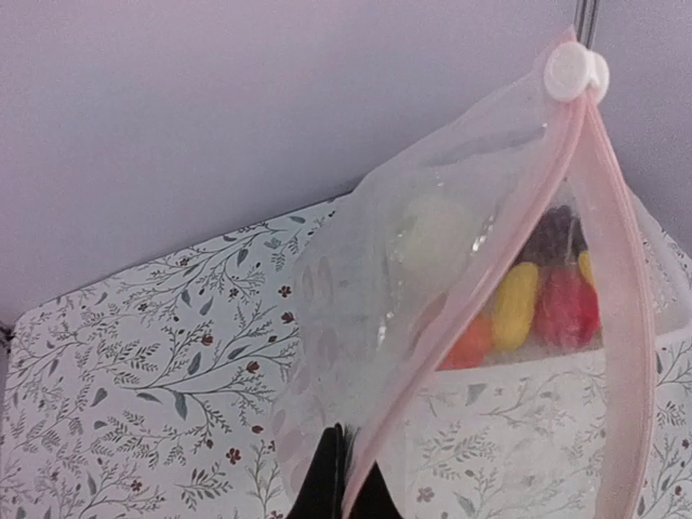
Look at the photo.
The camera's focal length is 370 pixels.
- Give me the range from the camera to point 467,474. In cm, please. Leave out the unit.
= 30.1
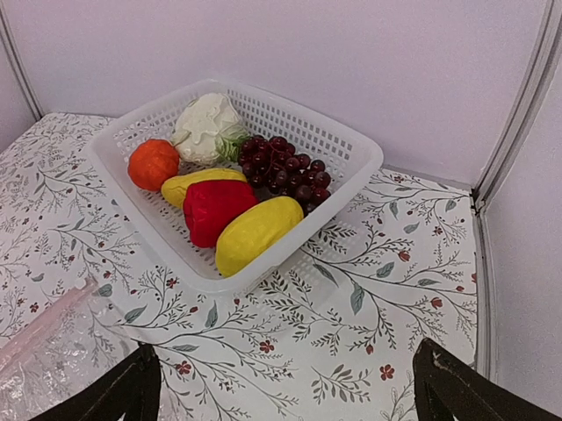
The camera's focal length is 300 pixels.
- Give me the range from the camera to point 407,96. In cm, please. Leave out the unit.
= 40.1
